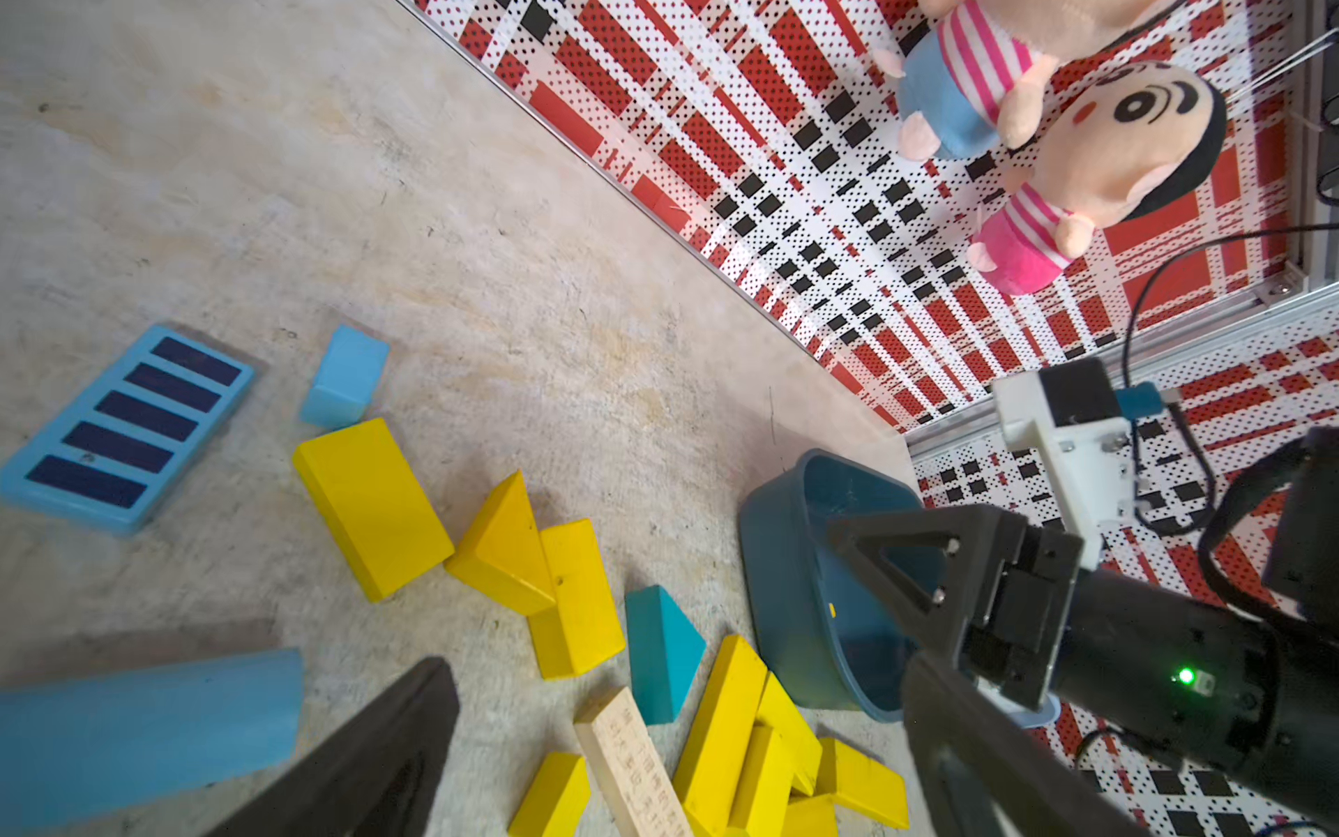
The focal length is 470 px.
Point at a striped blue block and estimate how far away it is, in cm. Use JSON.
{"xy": [178, 385], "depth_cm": 15.2}
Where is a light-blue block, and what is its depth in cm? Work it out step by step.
Pixel: (667, 646)
Endpoints: (630, 657), (704, 650)
Size in pixels = √((704 − 630)² + (657 − 650)²) = 74 px
Actual size ≈ 3.8 cm
Depth = focal length × actual size ÷ size in pixels = 470 × 3.8 ÷ 74 = 24.1 cm
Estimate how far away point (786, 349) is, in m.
0.551
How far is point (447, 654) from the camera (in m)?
0.190
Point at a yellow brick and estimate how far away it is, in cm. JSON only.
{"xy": [574, 632], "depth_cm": 20.0}
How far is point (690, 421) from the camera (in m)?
0.365
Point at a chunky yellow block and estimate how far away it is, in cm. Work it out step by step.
Pixel: (369, 498)
Endpoints: (333, 433), (414, 577)
Size in pixels = √((414 − 333)² + (577 − 433)²) = 165 px
Actual size ≈ 6.0 cm
Depth = focal length × actual size ÷ size in pixels = 470 × 6.0 ÷ 165 = 17.1 cm
